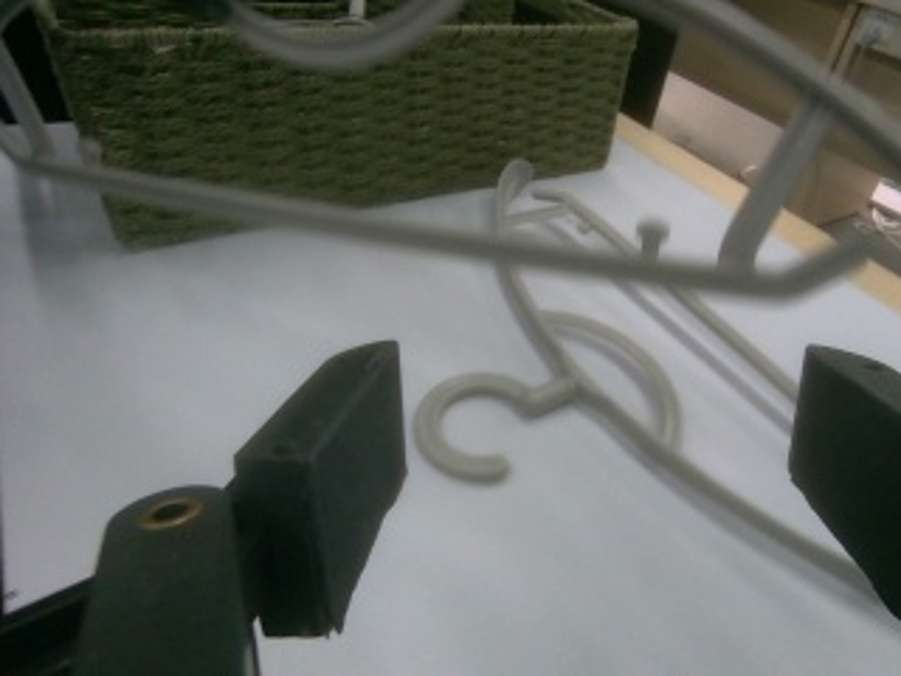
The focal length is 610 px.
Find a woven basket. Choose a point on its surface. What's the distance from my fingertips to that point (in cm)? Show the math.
Where the fingertips would meet: at (590, 373), depth: about 11.2 cm
Woven basket: at (409, 130), depth: about 42.1 cm
Ahead = object depth - fingertip depth = 42.1 - 11.2 = 30.9 cm
Right of the fingertips: about -10.0 cm
Down from the fingertips: about -14.9 cm
Total distance = sqrt(ahead^2 + right^2 + down^2) = sqrt(30.9^2 + (-10.0)^2 + (-14.9)^2) = 35.7 cm
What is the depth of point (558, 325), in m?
0.363
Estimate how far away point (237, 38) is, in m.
0.331
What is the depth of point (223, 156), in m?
0.360
